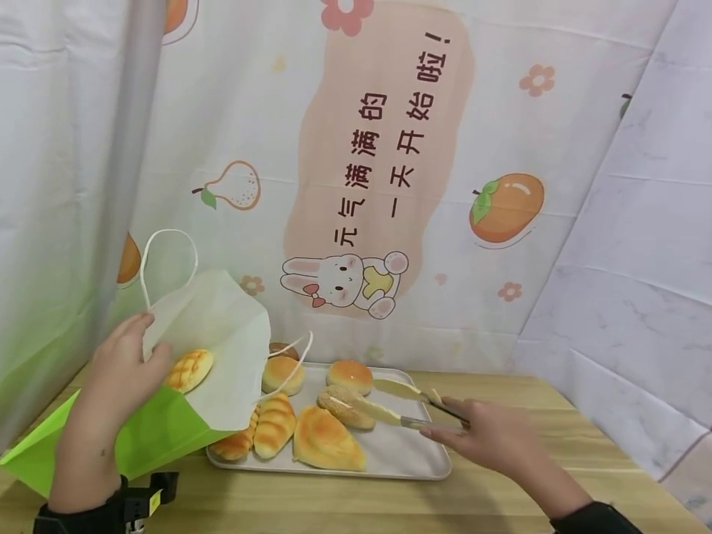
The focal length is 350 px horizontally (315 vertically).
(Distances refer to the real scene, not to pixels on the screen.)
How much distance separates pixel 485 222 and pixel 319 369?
1.514ft

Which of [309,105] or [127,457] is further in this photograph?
[309,105]

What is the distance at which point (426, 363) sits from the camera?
791 mm

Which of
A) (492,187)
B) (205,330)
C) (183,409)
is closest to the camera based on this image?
(183,409)

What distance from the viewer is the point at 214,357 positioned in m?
0.59

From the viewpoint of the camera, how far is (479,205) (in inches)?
26.83

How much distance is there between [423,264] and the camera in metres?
0.70

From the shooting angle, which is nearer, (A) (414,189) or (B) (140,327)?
(B) (140,327)

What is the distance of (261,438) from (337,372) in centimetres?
22.3

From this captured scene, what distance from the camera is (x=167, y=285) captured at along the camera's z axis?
61.6cm

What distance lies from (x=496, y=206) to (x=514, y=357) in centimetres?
38.4

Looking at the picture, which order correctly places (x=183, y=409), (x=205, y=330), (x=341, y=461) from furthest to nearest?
1. (x=205, y=330)
2. (x=341, y=461)
3. (x=183, y=409)

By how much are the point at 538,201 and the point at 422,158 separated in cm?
24.3

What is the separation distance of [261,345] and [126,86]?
49.3 cm

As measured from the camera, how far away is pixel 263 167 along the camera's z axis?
0.57 meters

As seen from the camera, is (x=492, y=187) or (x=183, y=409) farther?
(x=492, y=187)

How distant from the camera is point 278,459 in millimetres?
507

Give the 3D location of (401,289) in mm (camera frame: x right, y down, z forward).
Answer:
(90, 52, 717)

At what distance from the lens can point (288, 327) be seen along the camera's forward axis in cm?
71.2

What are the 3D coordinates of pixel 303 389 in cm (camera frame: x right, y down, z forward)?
(-10.4, 26.9, 67.6)

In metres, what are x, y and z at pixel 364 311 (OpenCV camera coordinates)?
(0.016, 0.103, 0.726)

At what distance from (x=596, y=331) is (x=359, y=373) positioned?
0.49 m

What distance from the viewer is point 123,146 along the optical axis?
0.51 metres
